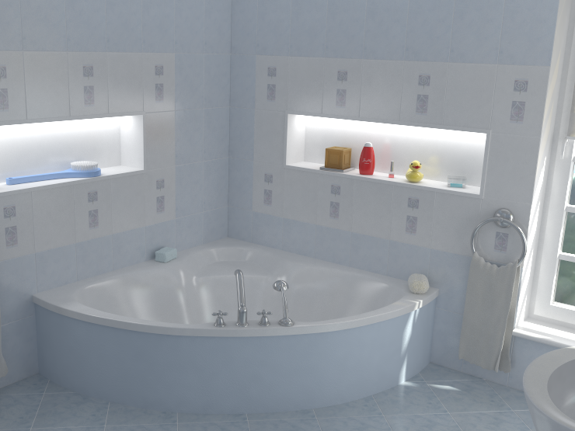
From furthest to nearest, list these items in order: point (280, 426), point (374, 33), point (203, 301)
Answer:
point (203, 301) → point (374, 33) → point (280, 426)

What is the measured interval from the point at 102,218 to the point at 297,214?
122cm

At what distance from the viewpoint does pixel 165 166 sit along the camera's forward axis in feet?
13.6

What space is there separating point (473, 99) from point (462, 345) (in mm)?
1311

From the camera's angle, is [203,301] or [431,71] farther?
[203,301]

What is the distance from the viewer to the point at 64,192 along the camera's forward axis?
11.7 ft

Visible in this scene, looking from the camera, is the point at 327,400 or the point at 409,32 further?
the point at 409,32

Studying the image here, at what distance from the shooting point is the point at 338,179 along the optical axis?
162 inches

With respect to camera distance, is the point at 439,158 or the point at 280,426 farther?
the point at 439,158

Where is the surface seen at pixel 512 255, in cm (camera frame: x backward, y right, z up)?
(-358, 115, -20)

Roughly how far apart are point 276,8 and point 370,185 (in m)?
1.21

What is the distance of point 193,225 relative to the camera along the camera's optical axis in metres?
4.42

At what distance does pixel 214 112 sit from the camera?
441cm

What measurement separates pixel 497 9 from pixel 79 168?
2279 millimetres

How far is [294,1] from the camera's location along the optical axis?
161 inches

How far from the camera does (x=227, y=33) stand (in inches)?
172

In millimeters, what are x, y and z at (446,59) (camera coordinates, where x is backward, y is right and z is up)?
(-3614, 817, 804)

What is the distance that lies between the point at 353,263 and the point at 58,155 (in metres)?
1.81

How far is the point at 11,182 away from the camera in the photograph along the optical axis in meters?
3.42

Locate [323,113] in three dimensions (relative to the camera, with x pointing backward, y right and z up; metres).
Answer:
(-4.10, 0.21, 0.60)

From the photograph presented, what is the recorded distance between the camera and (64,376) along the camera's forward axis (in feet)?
11.3

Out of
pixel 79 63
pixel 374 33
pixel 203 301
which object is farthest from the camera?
pixel 203 301

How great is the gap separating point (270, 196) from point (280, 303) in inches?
28.3
